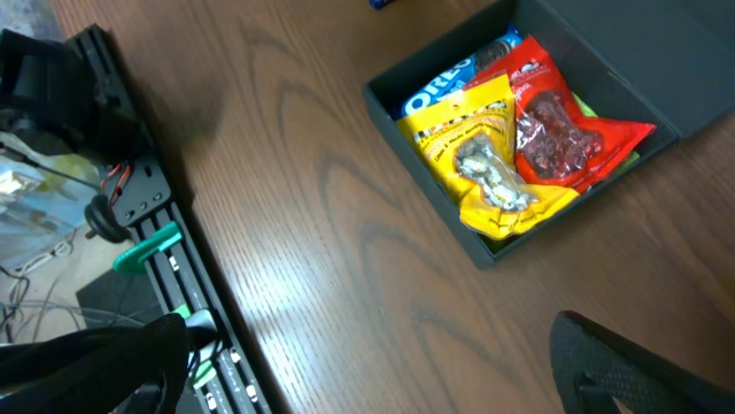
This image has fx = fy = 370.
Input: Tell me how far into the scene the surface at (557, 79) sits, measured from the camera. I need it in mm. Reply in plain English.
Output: The distance between the lens and the surface at (557, 79) is 343 millimeters.
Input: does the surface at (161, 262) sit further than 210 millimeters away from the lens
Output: yes
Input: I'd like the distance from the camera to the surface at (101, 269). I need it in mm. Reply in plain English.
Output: Measured from the camera, the surface at (101, 269) is 1212 millimeters away.
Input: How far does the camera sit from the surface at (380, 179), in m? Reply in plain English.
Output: Looking through the camera, the surface at (380, 179) is about 0.405 meters away.
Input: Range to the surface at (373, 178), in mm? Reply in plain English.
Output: In camera coordinates, the surface at (373, 178) has a depth of 407 millimeters.
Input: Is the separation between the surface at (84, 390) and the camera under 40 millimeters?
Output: no
